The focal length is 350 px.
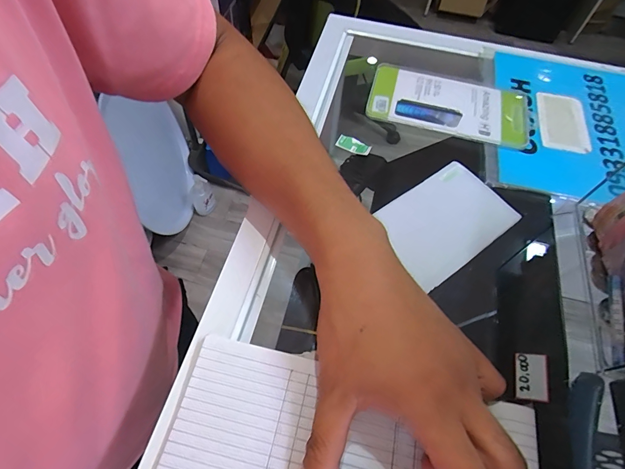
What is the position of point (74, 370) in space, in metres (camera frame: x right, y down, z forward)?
(-0.145, 0.083, 0.214)

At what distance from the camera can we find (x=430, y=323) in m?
0.209

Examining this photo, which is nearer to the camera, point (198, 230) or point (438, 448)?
point (438, 448)

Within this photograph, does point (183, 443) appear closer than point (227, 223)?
Yes

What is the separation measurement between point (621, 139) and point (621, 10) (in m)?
2.351

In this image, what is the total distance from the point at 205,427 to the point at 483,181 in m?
0.309

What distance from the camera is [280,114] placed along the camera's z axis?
0.275 meters

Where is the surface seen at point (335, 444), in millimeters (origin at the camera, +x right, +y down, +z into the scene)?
(13, 115, 193)

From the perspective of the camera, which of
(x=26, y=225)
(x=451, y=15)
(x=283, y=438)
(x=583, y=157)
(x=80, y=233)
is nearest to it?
(x=26, y=225)

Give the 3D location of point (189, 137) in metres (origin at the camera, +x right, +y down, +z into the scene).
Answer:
(-0.530, -0.420, 1.517)

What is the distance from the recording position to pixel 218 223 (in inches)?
59.36

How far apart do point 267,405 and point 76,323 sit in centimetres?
12.5

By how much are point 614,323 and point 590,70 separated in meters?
0.328

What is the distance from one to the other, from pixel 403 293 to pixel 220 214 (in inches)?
54.87

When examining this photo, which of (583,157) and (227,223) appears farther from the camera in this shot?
(227,223)

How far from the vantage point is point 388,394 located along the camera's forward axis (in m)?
0.187

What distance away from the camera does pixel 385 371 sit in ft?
0.620

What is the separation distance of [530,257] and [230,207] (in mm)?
1297

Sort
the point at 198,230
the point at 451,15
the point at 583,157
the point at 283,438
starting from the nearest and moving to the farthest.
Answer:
the point at 283,438 → the point at 583,157 → the point at 198,230 → the point at 451,15

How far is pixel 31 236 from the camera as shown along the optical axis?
0.541 ft

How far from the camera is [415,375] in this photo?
0.184 m

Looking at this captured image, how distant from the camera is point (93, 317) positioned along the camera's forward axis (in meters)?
0.221

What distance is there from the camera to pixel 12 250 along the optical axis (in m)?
0.158
